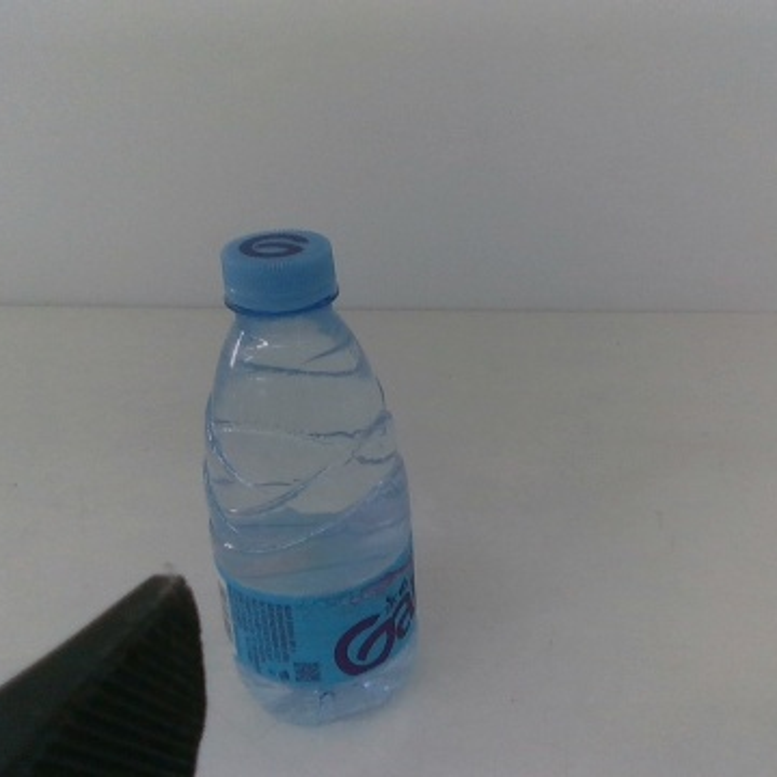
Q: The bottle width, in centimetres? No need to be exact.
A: About 7cm
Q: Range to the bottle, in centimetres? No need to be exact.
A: About 29cm
